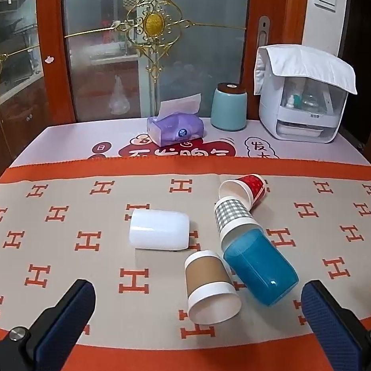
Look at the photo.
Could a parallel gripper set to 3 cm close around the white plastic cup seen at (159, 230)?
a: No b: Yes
a
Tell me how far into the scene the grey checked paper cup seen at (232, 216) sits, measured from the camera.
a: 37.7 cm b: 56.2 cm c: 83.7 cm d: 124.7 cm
a
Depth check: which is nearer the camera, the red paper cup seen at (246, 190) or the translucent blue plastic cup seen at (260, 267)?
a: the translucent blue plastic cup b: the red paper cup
a
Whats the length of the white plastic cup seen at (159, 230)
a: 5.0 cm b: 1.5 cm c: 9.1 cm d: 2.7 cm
c
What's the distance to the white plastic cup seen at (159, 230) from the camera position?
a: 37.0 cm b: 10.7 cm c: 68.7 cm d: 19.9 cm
a
